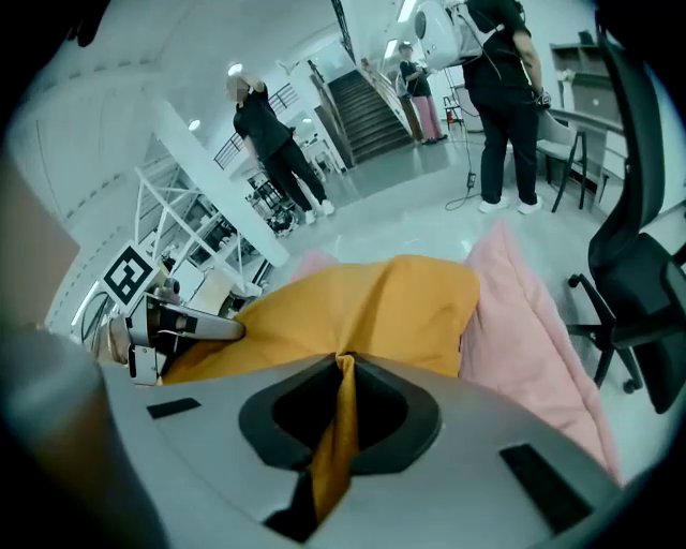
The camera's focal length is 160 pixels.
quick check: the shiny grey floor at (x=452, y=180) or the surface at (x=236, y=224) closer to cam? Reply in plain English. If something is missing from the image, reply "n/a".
Going with the shiny grey floor at (x=452, y=180).
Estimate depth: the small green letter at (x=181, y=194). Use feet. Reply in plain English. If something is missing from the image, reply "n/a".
n/a
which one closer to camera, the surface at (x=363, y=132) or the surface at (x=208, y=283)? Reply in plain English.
The nearer one is the surface at (x=208, y=283).
